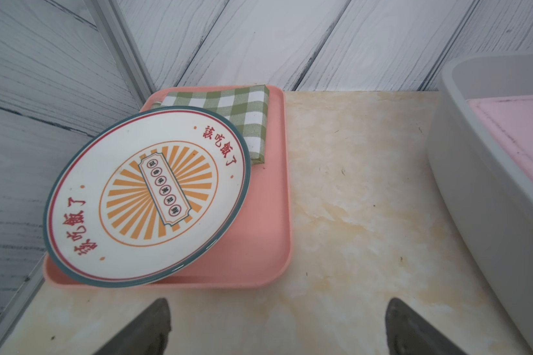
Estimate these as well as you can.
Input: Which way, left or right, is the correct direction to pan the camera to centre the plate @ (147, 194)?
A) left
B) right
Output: A
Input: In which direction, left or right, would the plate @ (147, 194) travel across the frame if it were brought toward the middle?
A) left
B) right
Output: B
